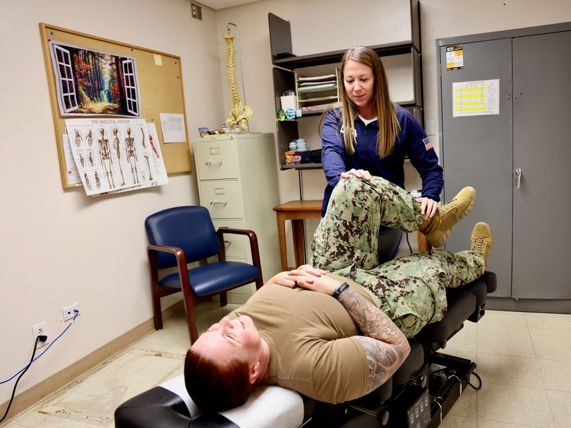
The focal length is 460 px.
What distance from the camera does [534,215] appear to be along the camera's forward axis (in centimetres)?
284

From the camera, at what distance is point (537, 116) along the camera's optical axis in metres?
2.75

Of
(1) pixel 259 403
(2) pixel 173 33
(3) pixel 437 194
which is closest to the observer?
(1) pixel 259 403

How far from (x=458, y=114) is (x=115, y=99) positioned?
84.1 inches

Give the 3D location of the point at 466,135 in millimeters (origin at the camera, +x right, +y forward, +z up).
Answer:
(1152, 2891, 499)

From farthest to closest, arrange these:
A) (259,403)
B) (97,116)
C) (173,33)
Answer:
1. (173,33)
2. (97,116)
3. (259,403)

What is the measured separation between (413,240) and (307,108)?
51.2 inches

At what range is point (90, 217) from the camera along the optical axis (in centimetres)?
266

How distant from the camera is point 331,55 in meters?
3.25

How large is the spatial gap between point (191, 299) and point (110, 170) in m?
0.90

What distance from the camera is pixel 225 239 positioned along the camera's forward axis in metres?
3.40

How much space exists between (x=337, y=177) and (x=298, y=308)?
75 centimetres

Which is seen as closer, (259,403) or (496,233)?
(259,403)

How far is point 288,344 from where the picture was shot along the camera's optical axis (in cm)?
131

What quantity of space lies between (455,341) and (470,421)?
79 centimetres

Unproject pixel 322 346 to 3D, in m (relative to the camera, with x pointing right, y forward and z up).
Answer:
(0.10, 1.29, -0.37)

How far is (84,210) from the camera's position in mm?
2629

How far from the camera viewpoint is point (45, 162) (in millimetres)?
2407

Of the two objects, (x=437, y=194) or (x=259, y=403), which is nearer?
(x=259, y=403)

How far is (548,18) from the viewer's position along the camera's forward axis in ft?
9.73

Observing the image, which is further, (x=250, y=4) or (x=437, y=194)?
(x=250, y=4)

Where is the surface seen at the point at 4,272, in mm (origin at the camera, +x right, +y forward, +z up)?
(-1326, 2192, -276)

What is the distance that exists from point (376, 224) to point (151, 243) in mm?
1752
